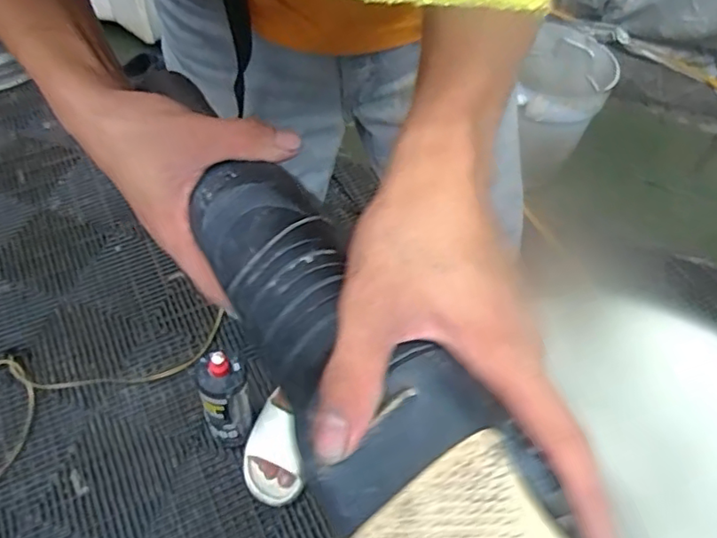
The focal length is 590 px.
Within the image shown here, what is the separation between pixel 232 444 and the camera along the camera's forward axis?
1087 mm

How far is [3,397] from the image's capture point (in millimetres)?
1134

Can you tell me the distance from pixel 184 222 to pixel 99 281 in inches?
42.59

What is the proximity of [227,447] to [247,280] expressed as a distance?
88.6 centimetres

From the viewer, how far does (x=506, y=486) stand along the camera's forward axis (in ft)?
0.644

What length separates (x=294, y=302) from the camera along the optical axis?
0.264m

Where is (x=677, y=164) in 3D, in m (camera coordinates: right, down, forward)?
(0.894, -0.292, 1.664)

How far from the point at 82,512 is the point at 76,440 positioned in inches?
5.40

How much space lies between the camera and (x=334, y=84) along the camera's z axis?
0.550 m

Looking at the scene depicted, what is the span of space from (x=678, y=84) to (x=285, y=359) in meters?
1.987

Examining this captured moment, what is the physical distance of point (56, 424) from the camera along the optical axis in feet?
3.646

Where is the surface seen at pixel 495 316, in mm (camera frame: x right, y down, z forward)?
(52, 18, 226)

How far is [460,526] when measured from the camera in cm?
19.5

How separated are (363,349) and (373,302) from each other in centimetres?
1.8

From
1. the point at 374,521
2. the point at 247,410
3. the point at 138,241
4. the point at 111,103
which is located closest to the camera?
the point at 374,521

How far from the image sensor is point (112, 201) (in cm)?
141.5

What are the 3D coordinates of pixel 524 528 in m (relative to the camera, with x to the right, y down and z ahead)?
(0.053, 0.082, 0.188)

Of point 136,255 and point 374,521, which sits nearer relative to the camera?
point 374,521

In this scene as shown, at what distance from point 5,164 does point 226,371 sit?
97.5cm

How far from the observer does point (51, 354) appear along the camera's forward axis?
119.8 centimetres

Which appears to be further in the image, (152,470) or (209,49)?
(152,470)

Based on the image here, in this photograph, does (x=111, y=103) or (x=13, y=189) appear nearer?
(x=111, y=103)

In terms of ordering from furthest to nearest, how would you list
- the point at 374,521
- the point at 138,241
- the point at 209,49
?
the point at 138,241
the point at 209,49
the point at 374,521
